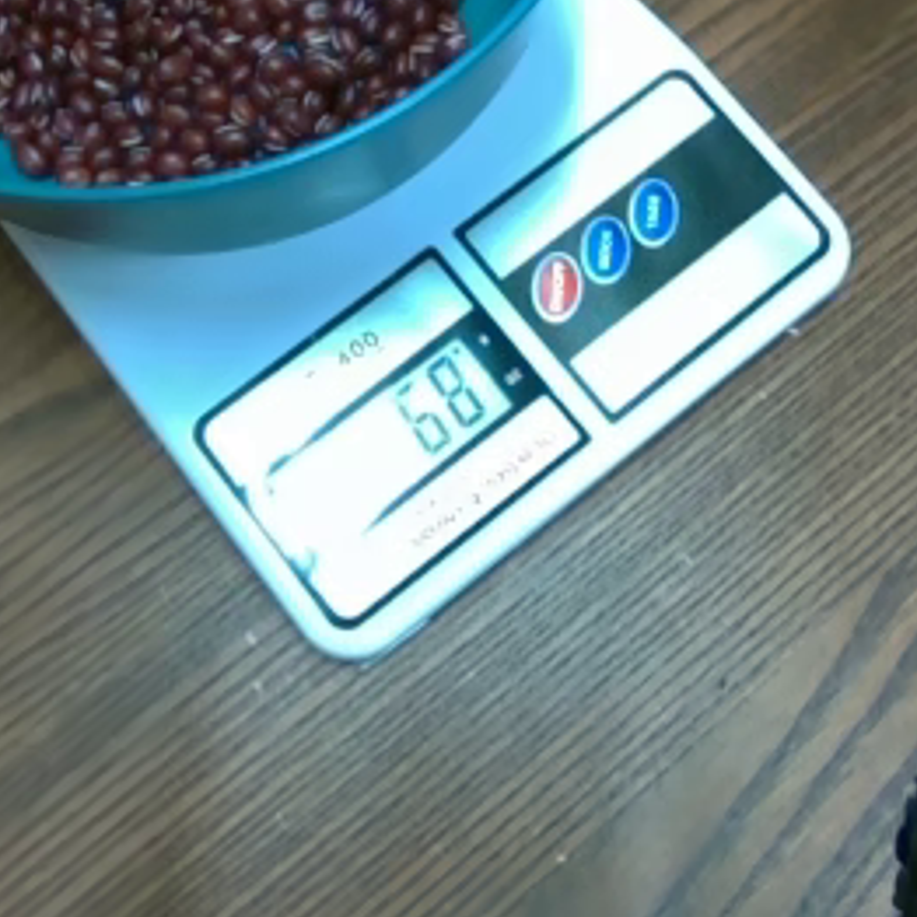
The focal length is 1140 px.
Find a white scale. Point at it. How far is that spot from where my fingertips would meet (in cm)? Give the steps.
Where the fingertips would meet: pixel (380, 776), depth ≈ 9.5 cm
White scale: pixel (400, 372), depth ≈ 25.0 cm
Ahead = object depth - fingertip depth = 25.0 - 9.5 = 15.5 cm
Right of the fingertips ≈ 0.3 cm
Down from the fingertips ≈ -3.4 cm
Straight-line distance = √(ahead² + right² + down²) = √(15.5² + 0.3² + (-3.4)²) = 15.9 cm
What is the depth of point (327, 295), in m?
0.254
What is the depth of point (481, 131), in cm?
26.3
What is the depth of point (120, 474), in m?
0.266
